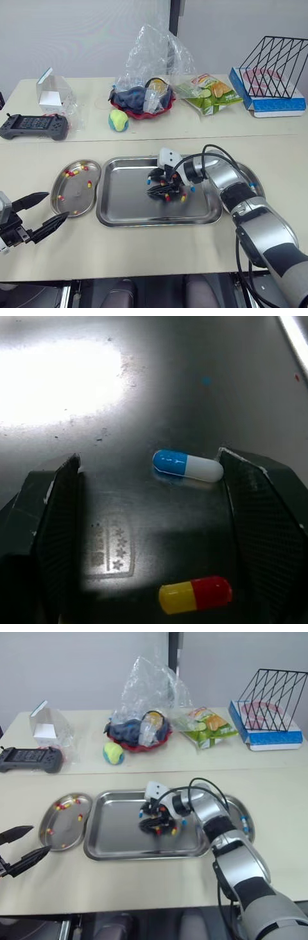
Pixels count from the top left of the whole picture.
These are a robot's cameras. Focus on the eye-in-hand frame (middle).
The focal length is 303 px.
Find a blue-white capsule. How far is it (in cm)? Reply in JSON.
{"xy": [186, 465], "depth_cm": 9.9}
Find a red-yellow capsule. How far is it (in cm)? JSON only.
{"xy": [194, 595], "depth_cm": 8.1}
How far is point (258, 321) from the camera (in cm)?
13.1
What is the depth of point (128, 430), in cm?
10.9
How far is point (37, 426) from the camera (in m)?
0.11
